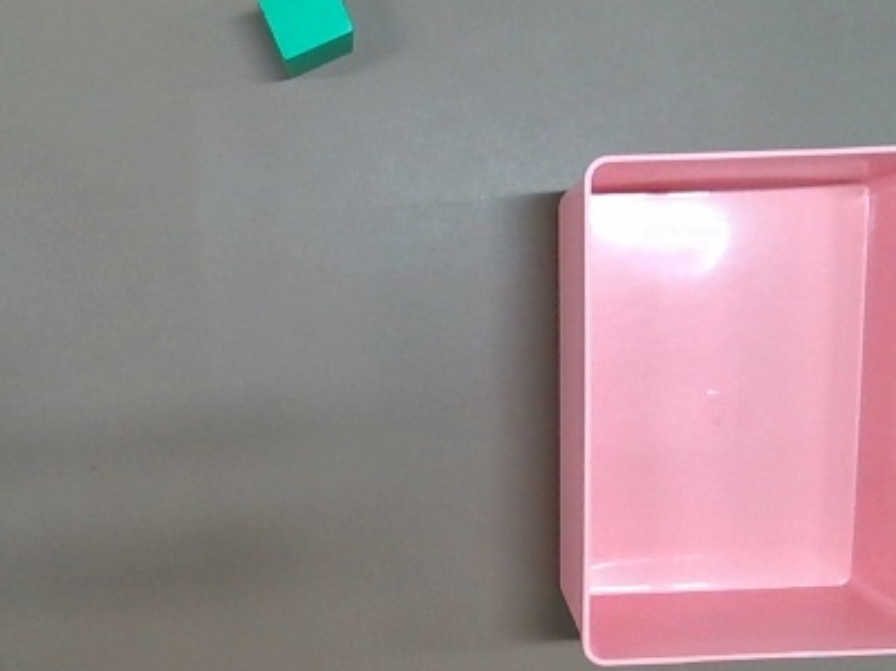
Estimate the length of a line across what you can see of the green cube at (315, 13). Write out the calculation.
Actual size: about 4.9 cm
Opposite edges: (272, 32), (342, 2)
Size in pixels = sqrt((342 - 272)^2 + (32 - 2)^2) = 76 px
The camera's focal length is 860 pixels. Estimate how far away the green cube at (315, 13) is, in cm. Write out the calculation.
Depth = focal length * actual size / size in pixels = 860 * 4.9 / 76 = 55.4 cm
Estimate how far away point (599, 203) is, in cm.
61.2
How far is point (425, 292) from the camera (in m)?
0.622
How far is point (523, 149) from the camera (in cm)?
60.6
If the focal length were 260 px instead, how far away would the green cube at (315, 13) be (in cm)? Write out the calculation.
Depth = focal length * actual size / size in pixels = 260 * 4.9 / 76 = 16.8 cm
